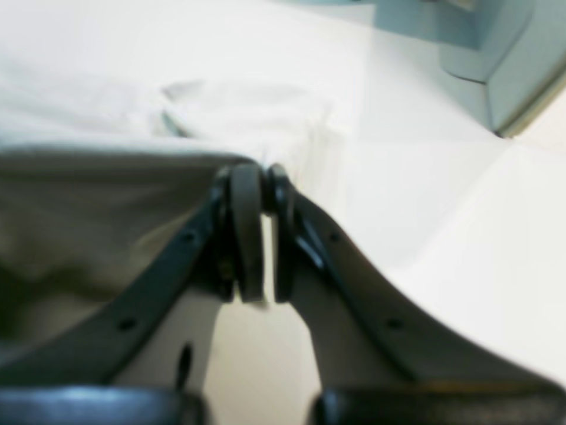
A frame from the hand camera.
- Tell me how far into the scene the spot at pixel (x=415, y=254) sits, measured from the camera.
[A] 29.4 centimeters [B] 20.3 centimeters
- [A] 29.4 centimeters
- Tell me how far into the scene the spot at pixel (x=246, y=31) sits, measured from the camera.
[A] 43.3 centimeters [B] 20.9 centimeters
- [A] 43.3 centimeters
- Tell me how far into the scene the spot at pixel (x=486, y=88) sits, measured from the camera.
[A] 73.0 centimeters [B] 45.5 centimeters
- [B] 45.5 centimeters
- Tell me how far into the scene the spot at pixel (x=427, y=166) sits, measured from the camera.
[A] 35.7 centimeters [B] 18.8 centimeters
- [A] 35.7 centimeters
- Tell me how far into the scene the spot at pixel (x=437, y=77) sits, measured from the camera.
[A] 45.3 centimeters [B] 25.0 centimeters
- [A] 45.3 centimeters
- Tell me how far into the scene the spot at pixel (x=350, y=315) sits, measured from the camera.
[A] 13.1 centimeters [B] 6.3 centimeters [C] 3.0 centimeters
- [B] 6.3 centimeters
